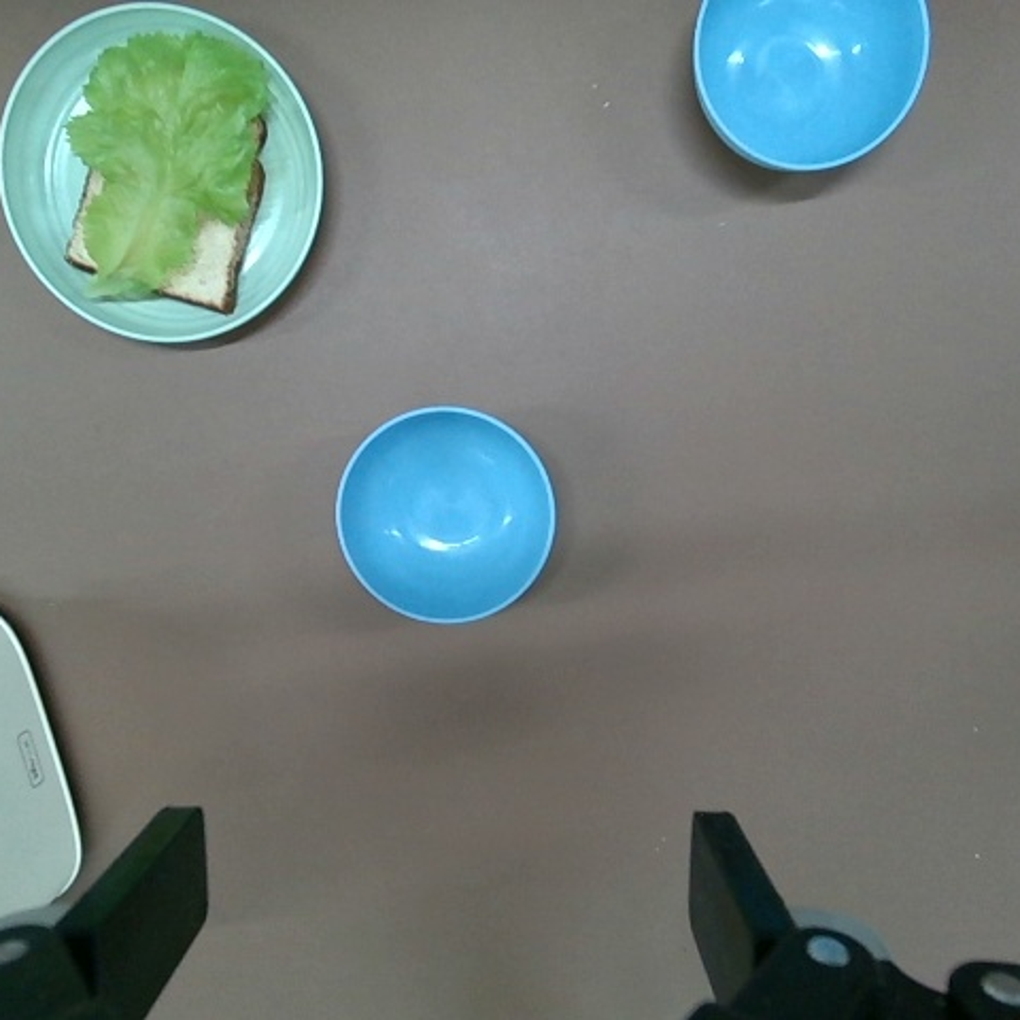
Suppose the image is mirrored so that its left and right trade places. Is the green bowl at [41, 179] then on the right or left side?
right
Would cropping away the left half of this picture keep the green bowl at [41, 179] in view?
no
